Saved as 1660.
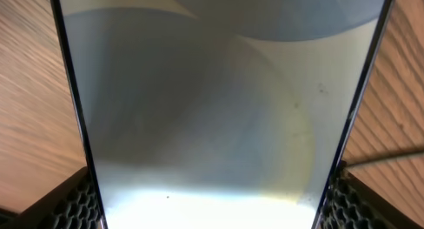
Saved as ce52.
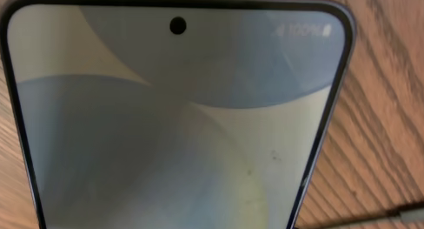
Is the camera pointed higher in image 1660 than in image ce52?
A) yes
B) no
B)

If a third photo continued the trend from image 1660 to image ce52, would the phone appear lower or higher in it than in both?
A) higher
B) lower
B)

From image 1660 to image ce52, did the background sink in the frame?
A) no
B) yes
B)

